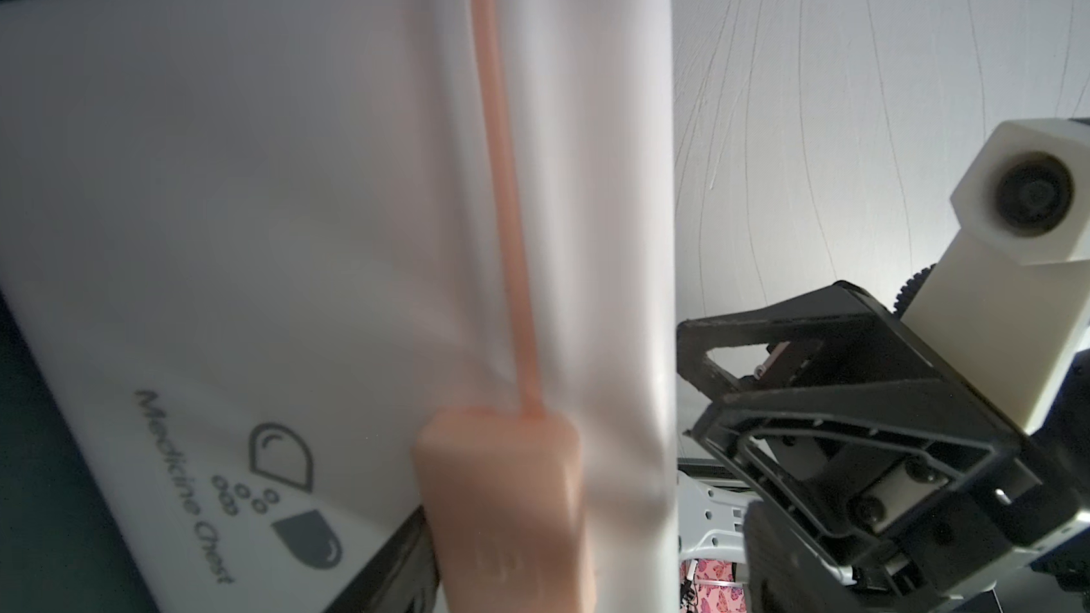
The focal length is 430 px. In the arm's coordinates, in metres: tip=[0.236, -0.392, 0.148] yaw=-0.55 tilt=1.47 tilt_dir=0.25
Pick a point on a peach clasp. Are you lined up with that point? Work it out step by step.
Peach clasp: pixel (509, 513)
Going straight down, the gripper lands at: (236, 521)
Offset right in the image ≈ -0.022 m (measured parallel to the ground, though from here the point appears right of the landing spot)
Offset up in the image ≈ 0.007 m
Image right, in the arm's axes = (cos(yaw), sin(yaw)) = (cos(-0.55), sin(-0.55)) = (0.853, -0.523)
Image up, in the arm's axes = (-sin(yaw), cos(yaw)) = (0.523, 0.853)
Move = offset right × image right + offset up × image up = -0.022 × (0.853, -0.523) + 0.007 × (0.523, 0.853) = (-0.015, 0.017) m
New position = tip + move = (0.236, -0.392) + (-0.015, 0.017) = (0.221, -0.375) m
Distance to move = √((-0.015)² + 0.017²) = 0.023 m
Lined up (within 0.02 m)? 0.023 ≥ 0.02, so no
